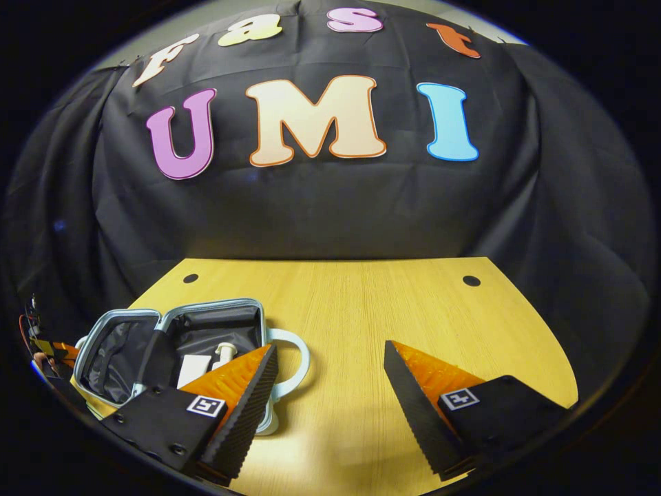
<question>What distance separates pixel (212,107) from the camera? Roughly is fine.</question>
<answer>0.42 metres</answer>
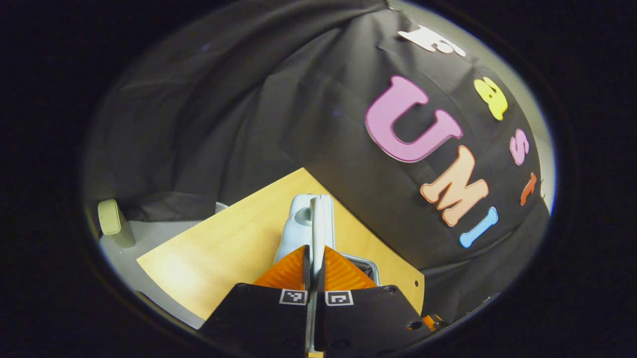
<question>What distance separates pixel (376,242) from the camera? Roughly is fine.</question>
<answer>0.69 metres</answer>
